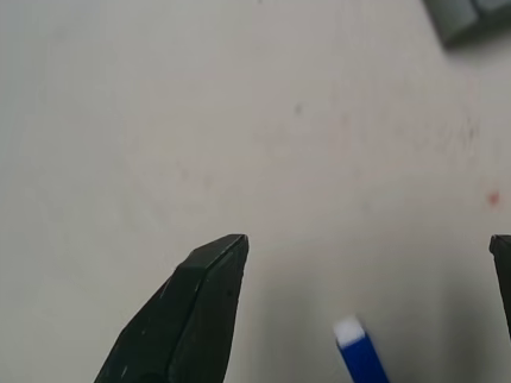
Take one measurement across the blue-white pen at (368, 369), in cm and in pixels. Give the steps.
Physical size ≈ 1.4 cm
Endpoints: (351, 377), (382, 363)
Size in pixels = √((382 − 351)² + (377 − 363)²) = 34 px
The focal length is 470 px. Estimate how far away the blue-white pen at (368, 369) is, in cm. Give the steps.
Depth = focal length × physical size / size in pixels = 470 × 1.4 / 34 = 19.4 cm
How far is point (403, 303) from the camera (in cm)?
19.2
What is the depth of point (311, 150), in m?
0.188
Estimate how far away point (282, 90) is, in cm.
18.7
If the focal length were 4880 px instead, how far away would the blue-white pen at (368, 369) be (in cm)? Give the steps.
Depth = focal length × physical size / size in pixels = 4880 × 1.4 / 34 = 200.9 cm
